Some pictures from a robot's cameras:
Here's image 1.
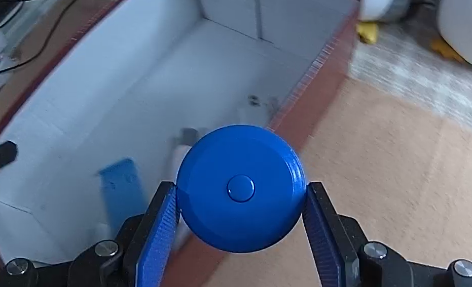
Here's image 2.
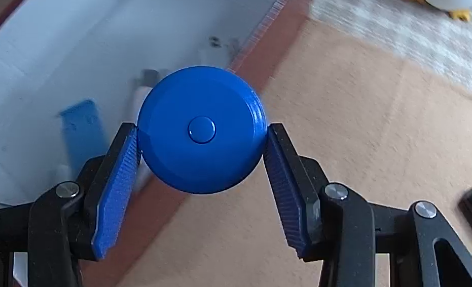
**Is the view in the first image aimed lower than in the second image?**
no

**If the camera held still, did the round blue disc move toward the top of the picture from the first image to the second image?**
yes

